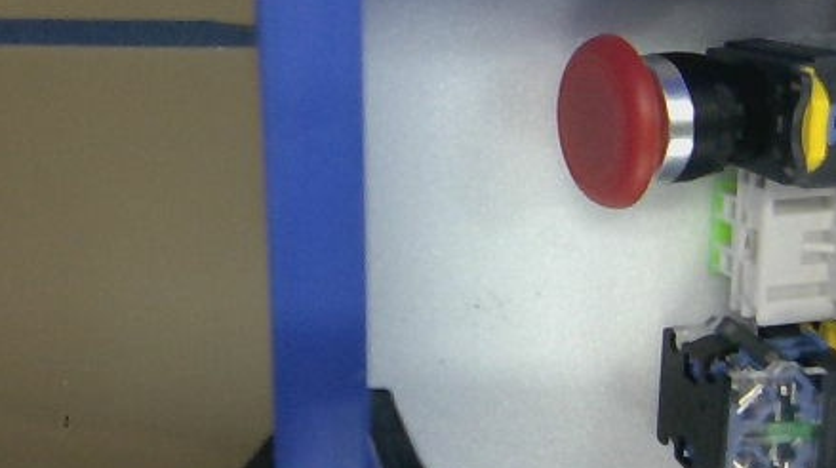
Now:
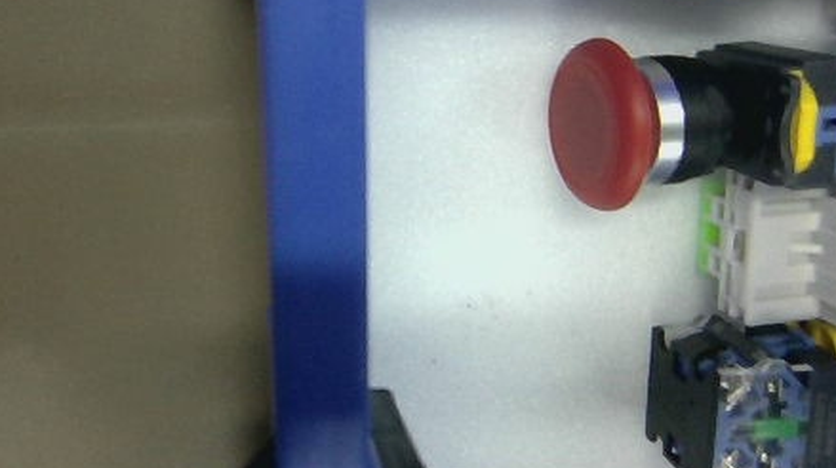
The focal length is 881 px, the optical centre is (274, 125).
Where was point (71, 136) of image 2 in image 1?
out of view
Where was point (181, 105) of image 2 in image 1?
out of view
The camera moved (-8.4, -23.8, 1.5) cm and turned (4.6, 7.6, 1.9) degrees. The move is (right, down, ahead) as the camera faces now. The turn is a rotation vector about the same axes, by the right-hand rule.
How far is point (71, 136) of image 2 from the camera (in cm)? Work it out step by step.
Same point in image 1: out of view, so can't triangulate
Estimated depth ≈ 25.9 cm
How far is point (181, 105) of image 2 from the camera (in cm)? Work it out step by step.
Same point in image 1: out of view, so can't triangulate
Estimated depth ≈ 25.9 cm
